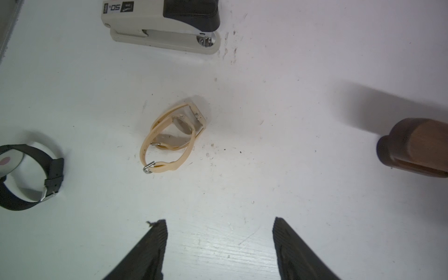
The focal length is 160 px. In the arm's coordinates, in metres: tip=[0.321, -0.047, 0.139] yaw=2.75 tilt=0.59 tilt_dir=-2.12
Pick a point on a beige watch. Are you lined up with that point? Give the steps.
Beige watch: at (170, 138)
Where the gripper would land: (211, 187)
Error right in the image ≈ -0.059 m
Error up in the image ≈ 0.064 m
Image right, in the arm's axes = (cos(yaw), sin(yaw)) = (cos(2.75), sin(2.75)) = (-0.924, 0.382)
Image up, in the arm's axes = (-sin(yaw), cos(yaw)) = (-0.382, -0.924)
Move = error right · image right + error up · image up = -0.059 · (-0.924, 0.382) + 0.064 · (-0.382, -0.924) = (0.030, -0.082) m
Goal = tip + move = (0.321, -0.047) + (0.030, -0.082) = (0.351, -0.129) m
Length of the move = √(0.030² + (-0.082)²) = 0.087 m
Lined up (within 0.02 m)? 0.087 ≥ 0.02, so no
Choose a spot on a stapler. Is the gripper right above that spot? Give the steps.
Stapler: at (159, 31)
Where the gripper would land: (211, 187)
Error right in the image ≈ -0.075 m
Error up in the image ≈ 0.204 m
Image right, in the arm's axes = (cos(yaw), sin(yaw)) = (cos(2.75), sin(2.75)) = (-0.924, 0.382)
Image up, in the arm's axes = (-sin(yaw), cos(yaw)) = (-0.382, -0.924)
Move = error right · image right + error up · image up = -0.075 · (-0.924, 0.382) + 0.204 · (-0.382, -0.924) = (-0.009, -0.217) m
Goal = tip + move = (0.321, -0.047) + (-0.009, -0.217) = (0.312, -0.264) m
Length of the move = √((-0.009)² + (-0.217)²) = 0.217 m
Lined up (within 0.02 m)? 0.217 ≥ 0.02, so no
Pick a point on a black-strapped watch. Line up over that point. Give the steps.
Black-strapped watch: at (51, 179)
Where the gripper would land: (211, 187)
Error right in the image ≈ -0.187 m
Error up in the image ≈ 0.016 m
Image right, in the arm's axes = (cos(yaw), sin(yaw)) = (cos(2.75), sin(2.75)) = (-0.924, 0.382)
Image up, in the arm's axes = (-sin(yaw), cos(yaw)) = (-0.382, -0.924)
Move = error right · image right + error up · image up = -0.187 · (-0.924, 0.382) + 0.016 · (-0.382, -0.924) = (0.167, -0.086) m
Goal = tip + move = (0.321, -0.047) + (0.167, -0.086) = (0.488, -0.133) m
Length of the move = √(0.167² + (-0.086)²) = 0.188 m
Already lined up (within 0.02 m)? 0.188 ≥ 0.02, so no
